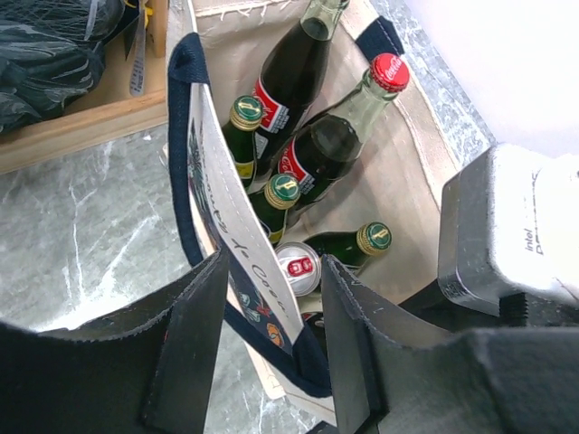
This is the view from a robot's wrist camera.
**Question:** How far does the hand have to reach forward to get level with the Coca-Cola bottle located at x=290, y=80 in centimetres?
**Answer:** About 21.5 cm.

**Question:** Is the closest approach of the TCP's axis to the cap located at x=389, y=70 within 4 cm?
**Answer:** No.

**Question:** With respect to the gripper, is the bag located at x=393, y=187 located on the left or on the right?
**Answer:** Looks like right.

**Question:** Can you tell how far the cap located at x=389, y=70 is from the camera in centimetres?
**Answer:** Maybe 22.9 cm.

**Question:** How far ahead, along the approach direction, is the bag located at x=393, y=187 from the gripper fingers in centimetres?
**Answer:** 14.9 cm ahead.

**Question:** From the jaws, how far left or right is the Coca-Cola bottle located at x=290, y=80 in centimetres?
**Answer:** Probably 0.5 cm right.

